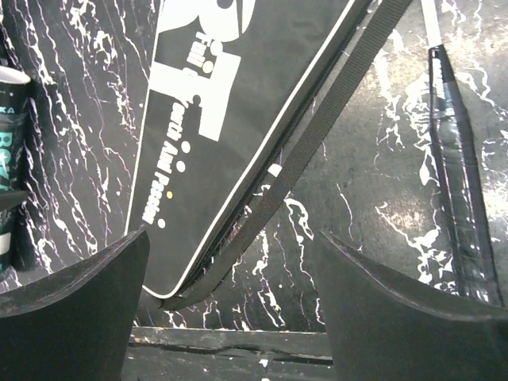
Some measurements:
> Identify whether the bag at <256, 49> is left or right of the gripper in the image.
Right, judging by the image.
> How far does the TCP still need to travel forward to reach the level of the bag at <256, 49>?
Close to 22.0cm.
